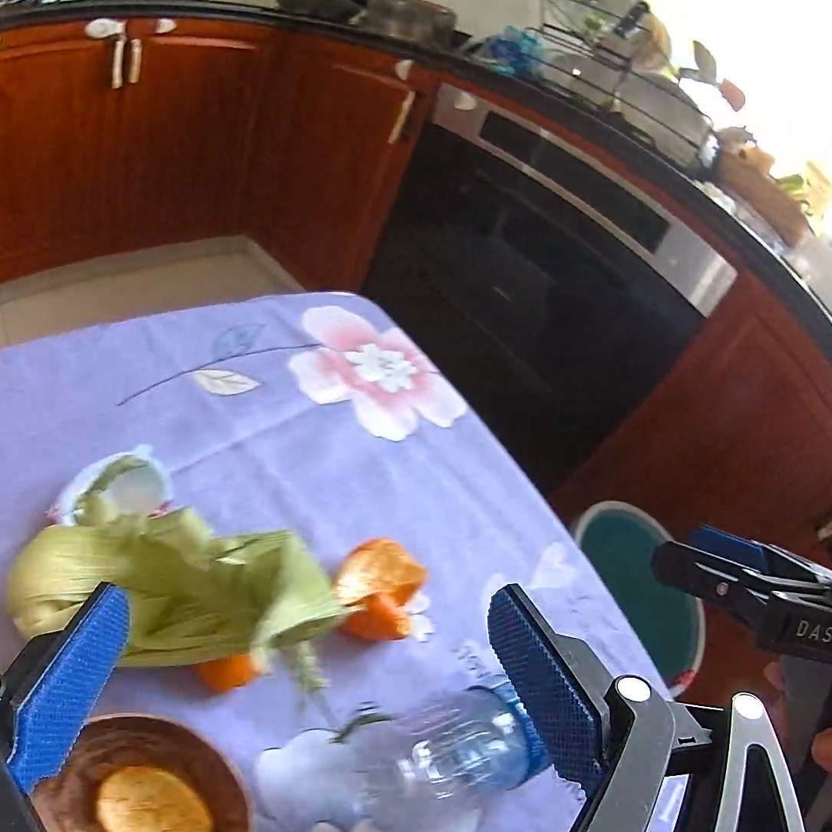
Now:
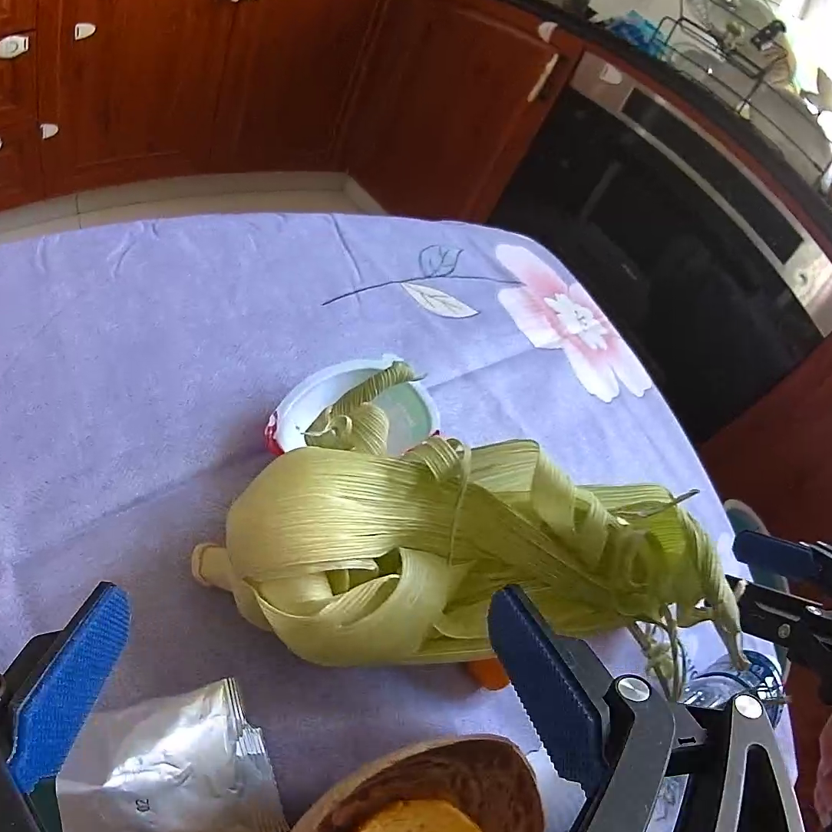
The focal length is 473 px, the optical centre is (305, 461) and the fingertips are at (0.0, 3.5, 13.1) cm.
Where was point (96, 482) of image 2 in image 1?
out of view
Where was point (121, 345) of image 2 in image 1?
out of view
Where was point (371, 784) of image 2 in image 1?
[109, 749]
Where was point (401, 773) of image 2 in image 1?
[128, 744]
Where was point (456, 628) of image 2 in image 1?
[159, 643]
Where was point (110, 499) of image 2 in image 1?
out of view
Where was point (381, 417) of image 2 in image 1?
[104, 500]
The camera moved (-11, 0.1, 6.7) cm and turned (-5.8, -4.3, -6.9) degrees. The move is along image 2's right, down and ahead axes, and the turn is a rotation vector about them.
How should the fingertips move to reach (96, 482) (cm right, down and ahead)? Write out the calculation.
Same point in image 1: out of view, so can't triangulate
Depth ≈ 17.0 cm
Right of the camera ≈ -8.1 cm
Down from the camera ≈ 0.8 cm
From the fingertips = (right, down, depth) - fingertips = (-8.1, 0.8, 17.0) - (0.0, 3.5, 13.1) = (-8.1, -2.7, 3.9) cm
Between the fingers? no
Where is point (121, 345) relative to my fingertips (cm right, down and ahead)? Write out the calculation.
Same point in image 1: out of view, so can't triangulate
Depth ≈ 20.4 cm
Right of the camera ≈ -8.6 cm
Down from the camera ≈ -5.4 cm
From the fingertips = (right, down, depth) - fingertips = (-8.6, -5.4, 20.4) - (0.0, 3.5, 13.1) = (-8.6, -8.9, 7.3) cm
Between the fingers? no
